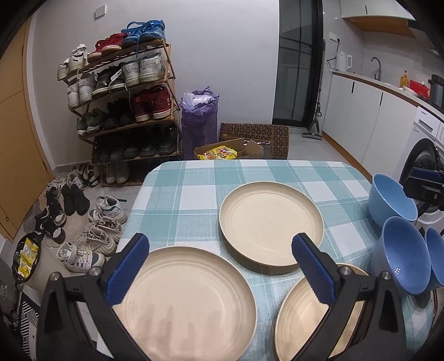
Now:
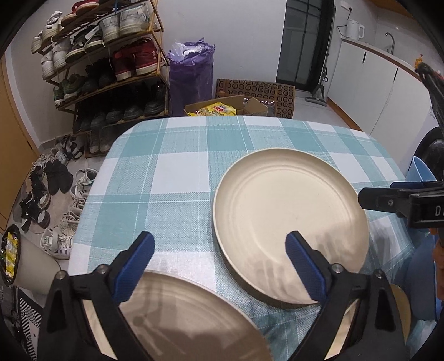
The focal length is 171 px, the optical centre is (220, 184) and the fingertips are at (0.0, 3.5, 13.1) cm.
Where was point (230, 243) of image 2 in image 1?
[230, 236]
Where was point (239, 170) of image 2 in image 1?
[234, 195]
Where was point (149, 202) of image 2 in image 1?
[178, 214]
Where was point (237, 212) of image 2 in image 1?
[234, 220]
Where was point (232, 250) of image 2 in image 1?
[232, 240]
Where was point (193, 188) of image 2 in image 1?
[206, 206]
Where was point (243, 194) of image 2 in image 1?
[237, 209]
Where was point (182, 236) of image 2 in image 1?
[200, 232]
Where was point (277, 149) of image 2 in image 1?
[259, 182]
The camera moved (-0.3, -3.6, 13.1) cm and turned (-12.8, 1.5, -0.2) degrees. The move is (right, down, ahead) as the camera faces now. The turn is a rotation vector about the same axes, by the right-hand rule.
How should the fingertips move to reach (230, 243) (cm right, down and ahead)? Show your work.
Match in image 1: (230, 236)
Lens distortion: small
Without the rotation = (230, 236) rotated by (12.8, -1.5, 0.2) degrees = (225, 196)
Shift in y = 196 - 243 = -47 px
Pixels from centre = 196 - 184 = 12 px
Depth = (focal length * move down - pixels from centre * move ahead) / shift = (171 * (-3.6) - 12 * 13.1) / (-47) = (-615.6 - 157.2) / (-47) = -772.8 / (-47) = 16.4 cm
Right of the camera ~ 1.0 cm
Down from the camera ~ 5.9 cm
From the fingertips = (right, down, depth) - fingertips = (1.0, 5.9, 16.4) - (0.0, 3.5, 13.1) = (1.0, 2.4, 3.3) cm
If I closed now, would that point be between the fingertips? no
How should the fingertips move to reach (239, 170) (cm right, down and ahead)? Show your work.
Match in image 1: (234, 195)
Lens distortion: small
Without the rotation = (234, 195) rotated by (12.8, -1.5, 0.2) degrees = (230, 157)
Shift in y = 157 - 170 = -13 px
Pixels from centre = 157 - 184 = -27 px
Depth = (focal length * move down - pixels from centre * move ahead) / shift = (171 * (-3.6) - (-27) * 13.1) / (-13) = (-615.6 - (-353.7)) / (-13) = -261.9 / (-13) = 20.1 cm
Right of the camera = (x - centre x) * depth / focal length = (239 - 220) * 20.1 / 171 = 2.2 cm
Down from the camera = (y - centre y) * depth / focal length = (170 - 184) * 20.1 / 171 = -1.6 cm
From the fingertips = (right, down, depth) - fingertips = (2.2, -1.6, 20.1) - (0.0, 3.5, 13.1) = (2.2, -5.1, 7.0) cm
If I closed now, would that point be between the fingertips? no
